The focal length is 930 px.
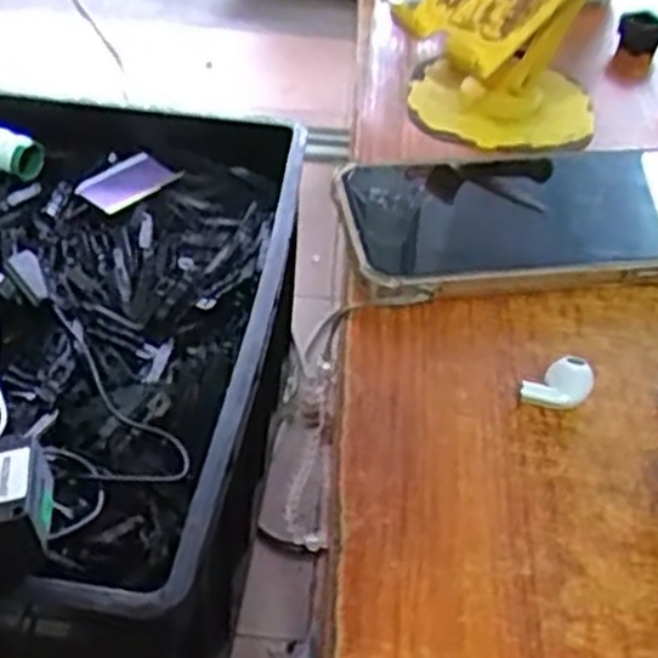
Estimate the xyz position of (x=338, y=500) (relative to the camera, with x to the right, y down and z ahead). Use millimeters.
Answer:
(3, 52, 283)

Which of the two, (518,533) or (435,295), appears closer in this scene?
(518,533)

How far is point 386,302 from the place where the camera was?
0.35 meters

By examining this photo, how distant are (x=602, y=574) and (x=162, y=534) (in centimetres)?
45.0

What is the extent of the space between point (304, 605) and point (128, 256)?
38.1cm

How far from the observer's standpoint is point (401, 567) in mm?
267

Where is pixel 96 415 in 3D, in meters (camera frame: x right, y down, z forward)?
(-0.184, 0.069, 0.736)

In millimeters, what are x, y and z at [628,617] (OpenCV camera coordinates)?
(83, 80, 262)

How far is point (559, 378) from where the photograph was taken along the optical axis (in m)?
0.31

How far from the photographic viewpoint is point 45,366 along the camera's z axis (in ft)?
2.56

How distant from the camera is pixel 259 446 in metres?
1.06

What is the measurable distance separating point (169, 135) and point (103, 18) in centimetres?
107.7

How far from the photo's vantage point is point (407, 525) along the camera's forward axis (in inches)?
11.05

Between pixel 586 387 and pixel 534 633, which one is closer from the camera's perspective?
pixel 534 633

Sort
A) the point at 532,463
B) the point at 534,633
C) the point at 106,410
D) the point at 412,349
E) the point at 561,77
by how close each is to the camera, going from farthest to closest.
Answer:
the point at 106,410 > the point at 561,77 > the point at 412,349 > the point at 532,463 > the point at 534,633

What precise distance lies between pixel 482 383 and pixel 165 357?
514 millimetres

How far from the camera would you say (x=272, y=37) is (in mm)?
1817

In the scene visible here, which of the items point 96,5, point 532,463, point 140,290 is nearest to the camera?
point 532,463

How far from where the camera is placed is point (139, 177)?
3.226ft

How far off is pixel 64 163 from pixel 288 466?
16.42 inches

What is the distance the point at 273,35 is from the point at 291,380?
36.91 inches

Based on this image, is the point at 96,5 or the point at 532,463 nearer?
the point at 532,463

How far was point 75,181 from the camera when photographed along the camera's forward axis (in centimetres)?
97.4
